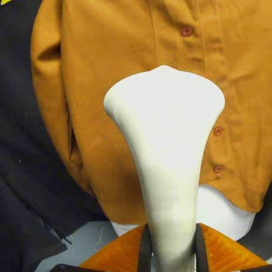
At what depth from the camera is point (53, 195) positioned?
1.120 m

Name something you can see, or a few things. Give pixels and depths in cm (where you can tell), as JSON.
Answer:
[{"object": "white garment steamer", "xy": [165, 122]}, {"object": "brown button-up jacket", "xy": [122, 63], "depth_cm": 25.0}]

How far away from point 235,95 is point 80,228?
1.582m

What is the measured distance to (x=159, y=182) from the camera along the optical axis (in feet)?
0.413

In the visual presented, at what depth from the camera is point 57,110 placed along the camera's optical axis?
28.7cm

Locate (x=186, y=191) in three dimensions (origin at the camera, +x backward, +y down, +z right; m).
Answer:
(-0.124, 0.044, 0.034)

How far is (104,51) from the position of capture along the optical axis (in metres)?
0.242

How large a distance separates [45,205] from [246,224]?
120.0cm

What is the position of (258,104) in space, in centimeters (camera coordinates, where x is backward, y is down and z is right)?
(-25.0, -5.9, 18.6)

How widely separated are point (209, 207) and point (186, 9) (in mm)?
397

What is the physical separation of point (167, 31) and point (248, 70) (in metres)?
0.135

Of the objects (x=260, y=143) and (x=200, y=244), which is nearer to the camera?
(x=200, y=244)

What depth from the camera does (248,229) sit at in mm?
370

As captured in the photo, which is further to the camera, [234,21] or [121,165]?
[121,165]

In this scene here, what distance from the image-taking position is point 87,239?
128.1cm

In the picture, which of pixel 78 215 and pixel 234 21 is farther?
pixel 78 215

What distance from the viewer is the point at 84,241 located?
1.267m

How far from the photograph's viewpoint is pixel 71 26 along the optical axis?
22.0cm
